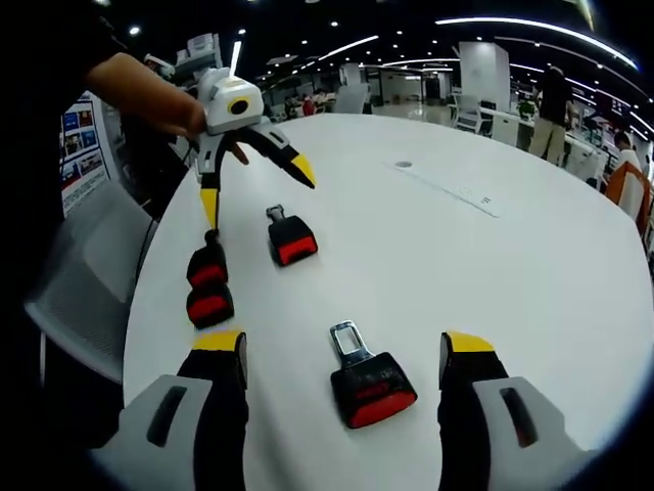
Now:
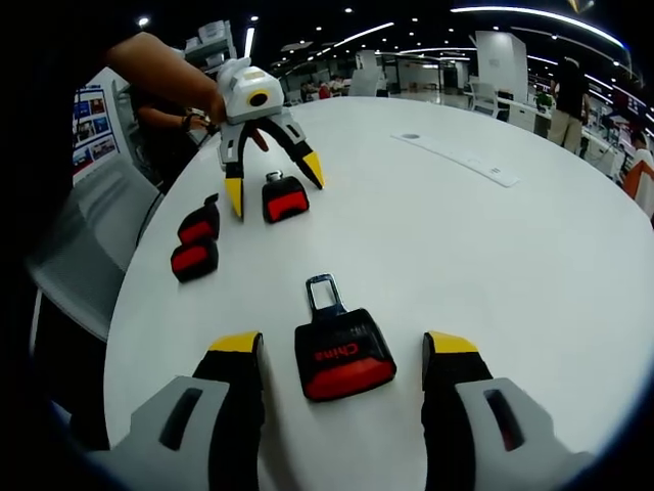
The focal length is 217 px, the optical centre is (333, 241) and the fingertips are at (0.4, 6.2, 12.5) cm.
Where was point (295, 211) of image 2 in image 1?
[305, 254]
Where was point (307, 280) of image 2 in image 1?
[330, 328]
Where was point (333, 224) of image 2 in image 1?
[343, 267]
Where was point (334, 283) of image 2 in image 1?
[356, 330]
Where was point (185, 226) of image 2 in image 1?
[194, 269]
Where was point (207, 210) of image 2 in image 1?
[212, 248]
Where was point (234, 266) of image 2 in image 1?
[250, 311]
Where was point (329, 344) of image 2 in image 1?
[363, 385]
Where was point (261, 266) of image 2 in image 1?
[279, 313]
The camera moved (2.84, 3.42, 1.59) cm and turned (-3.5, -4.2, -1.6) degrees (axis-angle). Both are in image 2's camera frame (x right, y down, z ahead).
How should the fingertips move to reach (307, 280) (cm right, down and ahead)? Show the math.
Match in image 1: (330, 328)
Lens distortion: small
Without the rotation = (330, 328) rotated by (3.5, 4.2, 1.6) degrees = (344, 313)
Shift in x = 344 - 307 = 37 px
Pixels from centre = 344 - 333 = 11 px
Depth = (focal length · move right - pixels from centre · move ahead) / shift = (217 · 2.84 - 11 · 1.59) / 37 = (616.28 - 17.49) / 37 = 598.79 / 37 = 16.2 cm
Right of the camera = (x - centre x) · depth / focal length = (307 - 333) · 16.2 / 217 = -1.9 cm
Down from the camera = (y - centre y) · depth / focal length = (280 - 241) · 16.2 / 217 = 2.9 cm
Offset = (right, down, depth) - fingertips = (-1.9, 2.9, 16.2) - (0.4, 6.2, 12.5) = (-2.3, -3.3, 3.7) cm
Between the fingers? no
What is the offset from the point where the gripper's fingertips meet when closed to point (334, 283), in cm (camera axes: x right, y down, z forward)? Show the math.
Match in image 1: (356, 330)
Lens distortion: small
Without the rotation = (356, 330) rotated by (3.5, 4.2, 1.6) degrees = (369, 316)
Shift in x = 369 - 334 = 35 px
Pixels from centre = 369 - 333 = 36 px
Depth = (focal length · move right - pixels from centre · move ahead) / shift = (217 · 2.84 - 36 · 1.59) / 35 = (616.28 - 57.24) / 35 = 559.04 / 35 = 16.0 cm
Right of the camera = (x - centre x) · depth / focal length = (334 - 333) · 16.0 / 217 = 0.1 cm
Down from the camera = (y - centre y) · depth / focal length = (283 - 241) · 16.0 / 217 = 3.1 cm
Offset = (right, down, depth) - fingertips = (0.1, 3.1, 16.0) - (0.4, 6.2, 12.5) = (-0.3, -3.1, 3.5) cm
Between the fingers? no
